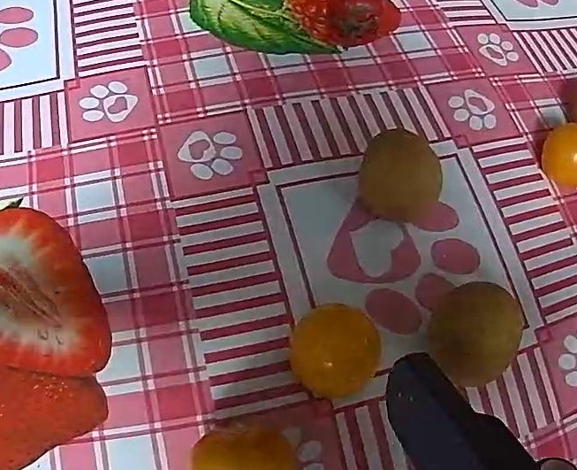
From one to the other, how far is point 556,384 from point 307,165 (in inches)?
4.09

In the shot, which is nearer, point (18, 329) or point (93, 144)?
point (18, 329)

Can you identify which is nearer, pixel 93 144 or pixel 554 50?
pixel 93 144

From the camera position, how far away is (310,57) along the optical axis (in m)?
0.191

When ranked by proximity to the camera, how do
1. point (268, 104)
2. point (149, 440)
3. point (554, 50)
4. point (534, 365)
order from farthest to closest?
1. point (554, 50)
2. point (268, 104)
3. point (534, 365)
4. point (149, 440)

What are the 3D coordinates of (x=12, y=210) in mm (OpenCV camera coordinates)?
(-83, -7, 150)

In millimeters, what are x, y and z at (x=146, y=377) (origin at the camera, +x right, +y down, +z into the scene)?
(-36, 37, 135)

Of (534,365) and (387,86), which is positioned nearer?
(534,365)

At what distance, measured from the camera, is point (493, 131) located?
0.611ft

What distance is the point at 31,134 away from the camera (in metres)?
0.163

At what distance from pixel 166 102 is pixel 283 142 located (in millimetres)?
41

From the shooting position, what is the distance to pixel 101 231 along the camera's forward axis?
151 millimetres

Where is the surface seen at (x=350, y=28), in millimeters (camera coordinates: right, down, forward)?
(25, -74, 189)

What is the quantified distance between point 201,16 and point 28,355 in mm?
138

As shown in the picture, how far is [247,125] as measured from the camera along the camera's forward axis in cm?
17.4

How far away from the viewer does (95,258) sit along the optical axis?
0.483ft

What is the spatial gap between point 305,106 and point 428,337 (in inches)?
3.38

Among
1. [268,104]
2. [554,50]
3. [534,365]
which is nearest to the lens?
[534,365]

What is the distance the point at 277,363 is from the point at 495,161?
0.102 m

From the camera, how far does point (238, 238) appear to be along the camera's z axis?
156mm

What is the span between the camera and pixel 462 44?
0.205m

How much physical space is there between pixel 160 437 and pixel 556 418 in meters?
0.114

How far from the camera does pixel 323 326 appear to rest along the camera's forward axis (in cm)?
13.0
